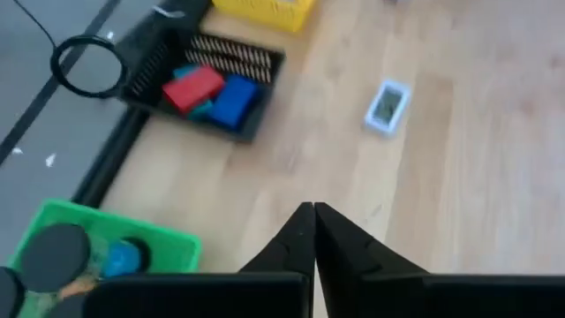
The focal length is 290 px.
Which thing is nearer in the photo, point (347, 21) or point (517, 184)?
point (517, 184)

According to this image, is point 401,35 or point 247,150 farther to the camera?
point 401,35

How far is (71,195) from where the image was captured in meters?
0.30

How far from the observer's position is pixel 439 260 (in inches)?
10.91

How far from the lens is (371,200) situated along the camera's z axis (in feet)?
0.98

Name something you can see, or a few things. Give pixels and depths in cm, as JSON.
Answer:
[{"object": "green tray", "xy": [88, 256], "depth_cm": 19.8}, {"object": "blue block", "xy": [231, 100], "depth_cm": 32.7}]

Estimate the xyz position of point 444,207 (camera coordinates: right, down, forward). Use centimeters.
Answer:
(16.5, 4.6, 29.5)

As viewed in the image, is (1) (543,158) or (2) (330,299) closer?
(2) (330,299)

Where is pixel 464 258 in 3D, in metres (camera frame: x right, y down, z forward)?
(0.176, 0.093, 0.277)

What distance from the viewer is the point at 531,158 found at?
310 millimetres

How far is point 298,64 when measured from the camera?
14.37 inches

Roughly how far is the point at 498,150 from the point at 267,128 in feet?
0.85

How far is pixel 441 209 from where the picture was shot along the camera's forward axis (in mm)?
294

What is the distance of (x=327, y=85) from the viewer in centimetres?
35.3

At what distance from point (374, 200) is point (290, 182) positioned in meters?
0.09

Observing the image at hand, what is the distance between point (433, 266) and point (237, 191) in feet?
0.69

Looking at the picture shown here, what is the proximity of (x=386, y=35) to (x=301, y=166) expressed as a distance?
0.22 metres

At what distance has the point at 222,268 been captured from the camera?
28.1 centimetres
